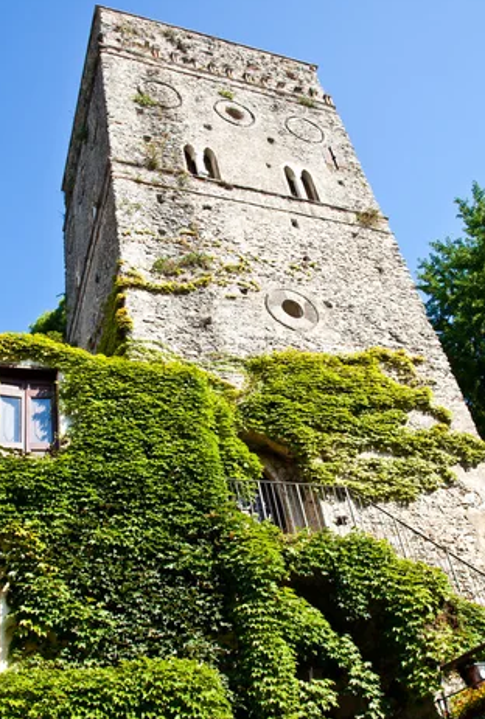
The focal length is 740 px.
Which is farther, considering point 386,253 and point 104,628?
point 386,253

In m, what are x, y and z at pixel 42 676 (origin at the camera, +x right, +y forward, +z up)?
(-2.01, 7.25, -3.19)

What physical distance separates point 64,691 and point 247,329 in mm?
8781

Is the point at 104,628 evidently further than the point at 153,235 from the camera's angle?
No

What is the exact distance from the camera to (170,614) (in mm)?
8560

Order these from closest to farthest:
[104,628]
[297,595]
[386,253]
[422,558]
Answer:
[104,628] < [297,595] < [422,558] < [386,253]

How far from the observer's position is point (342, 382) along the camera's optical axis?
14170mm

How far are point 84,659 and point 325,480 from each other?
18.4 feet

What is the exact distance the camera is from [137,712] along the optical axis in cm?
726

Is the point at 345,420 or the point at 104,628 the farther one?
the point at 345,420

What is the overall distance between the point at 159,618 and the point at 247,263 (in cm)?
937

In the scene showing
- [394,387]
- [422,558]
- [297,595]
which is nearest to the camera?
[297,595]

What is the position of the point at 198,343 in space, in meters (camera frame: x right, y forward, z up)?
(-0.85, 14.16, 0.29)

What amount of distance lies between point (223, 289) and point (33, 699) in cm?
975

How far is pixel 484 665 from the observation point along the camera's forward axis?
9.38 m

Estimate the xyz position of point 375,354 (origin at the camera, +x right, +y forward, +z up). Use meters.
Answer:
(2.73, 15.40, 0.09)

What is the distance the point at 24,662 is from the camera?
7686 millimetres

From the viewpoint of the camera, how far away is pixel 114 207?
16.3m

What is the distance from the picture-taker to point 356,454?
1307cm

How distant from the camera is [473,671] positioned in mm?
9313

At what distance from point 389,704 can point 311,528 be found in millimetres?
2971

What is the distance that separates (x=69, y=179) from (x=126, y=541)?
56.5 ft

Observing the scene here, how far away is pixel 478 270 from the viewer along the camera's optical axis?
829 inches
